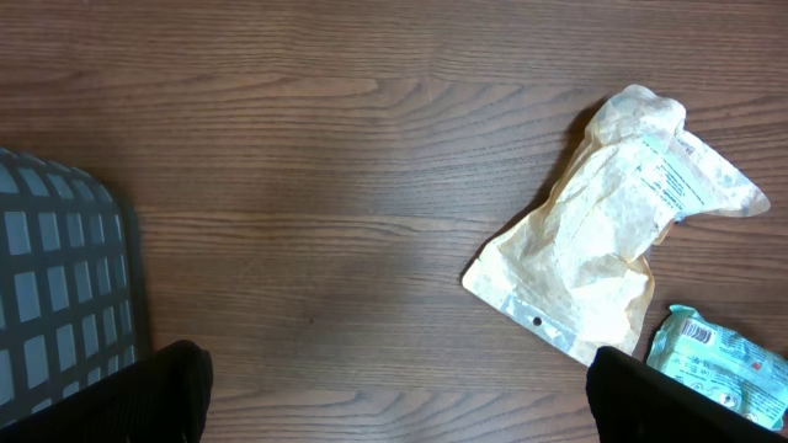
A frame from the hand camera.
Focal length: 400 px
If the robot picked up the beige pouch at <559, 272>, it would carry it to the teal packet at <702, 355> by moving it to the right in the frame.
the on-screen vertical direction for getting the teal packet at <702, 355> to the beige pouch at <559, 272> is up
